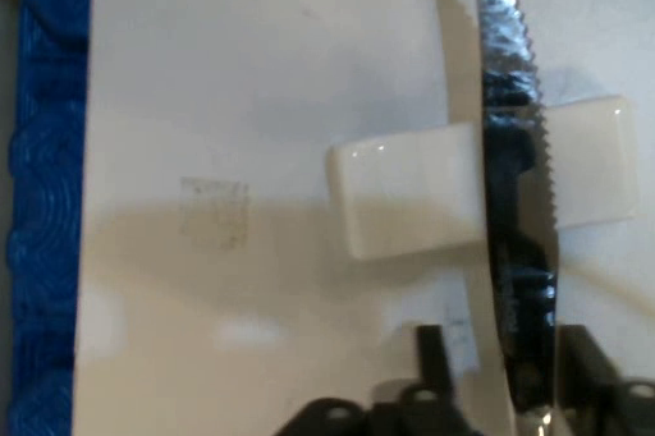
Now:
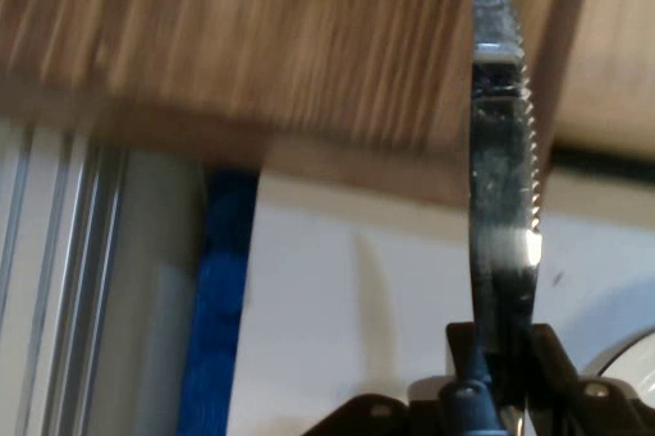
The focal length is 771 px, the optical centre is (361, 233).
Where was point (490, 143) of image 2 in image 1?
moved
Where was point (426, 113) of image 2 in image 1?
out of view
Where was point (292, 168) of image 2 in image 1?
out of view
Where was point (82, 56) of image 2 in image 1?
out of view
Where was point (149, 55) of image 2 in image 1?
out of view
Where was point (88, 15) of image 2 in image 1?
out of view
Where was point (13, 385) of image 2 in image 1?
out of view
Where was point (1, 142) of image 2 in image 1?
out of view
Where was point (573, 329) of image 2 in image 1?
out of view
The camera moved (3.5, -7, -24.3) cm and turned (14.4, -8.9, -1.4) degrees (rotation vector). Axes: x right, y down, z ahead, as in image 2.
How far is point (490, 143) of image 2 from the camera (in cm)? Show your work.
In image 1: it moved, so can't triangulate
Estimated depth ≈ 16.1 cm
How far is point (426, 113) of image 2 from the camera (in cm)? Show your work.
In image 1: out of view, so can't triangulate
Estimated depth ≈ 32.8 cm
